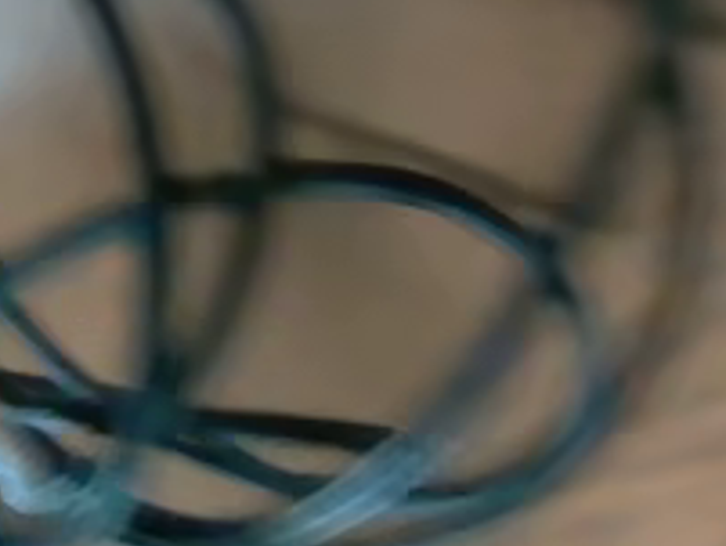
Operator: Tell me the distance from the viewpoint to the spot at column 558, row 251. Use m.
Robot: 0.224
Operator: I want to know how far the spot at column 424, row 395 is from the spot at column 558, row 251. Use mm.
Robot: 96
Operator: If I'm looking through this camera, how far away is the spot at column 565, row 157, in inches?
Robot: 8.1
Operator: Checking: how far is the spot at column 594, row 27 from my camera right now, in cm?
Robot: 18.4
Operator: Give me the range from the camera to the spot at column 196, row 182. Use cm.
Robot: 36.2
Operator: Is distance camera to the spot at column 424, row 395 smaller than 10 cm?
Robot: no
